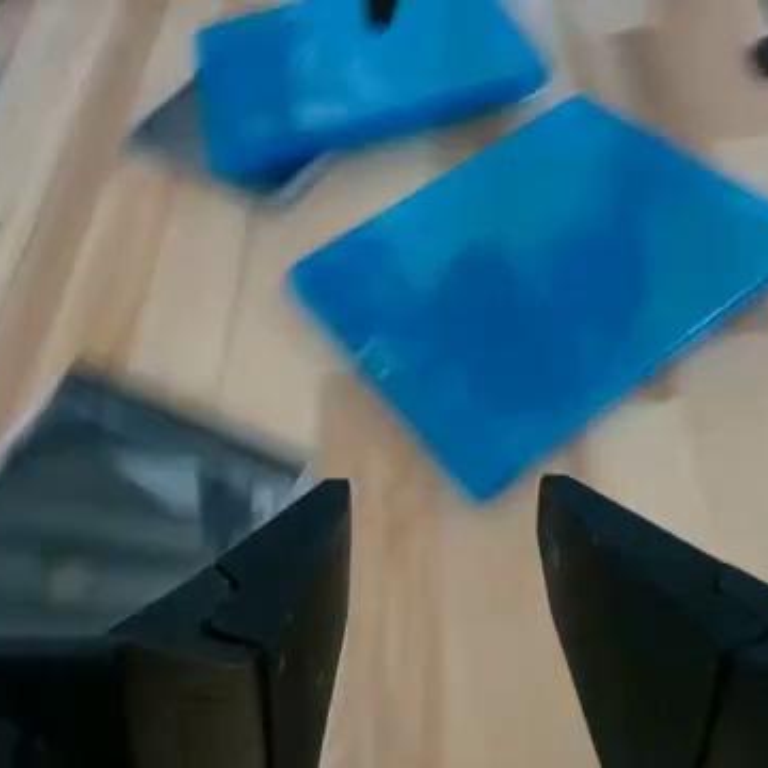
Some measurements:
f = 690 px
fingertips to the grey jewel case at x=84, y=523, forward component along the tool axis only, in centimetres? 13.4 centimetres
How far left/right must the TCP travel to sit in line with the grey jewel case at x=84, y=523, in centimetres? 12.7 centimetres to the left
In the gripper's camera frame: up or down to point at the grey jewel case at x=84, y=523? down
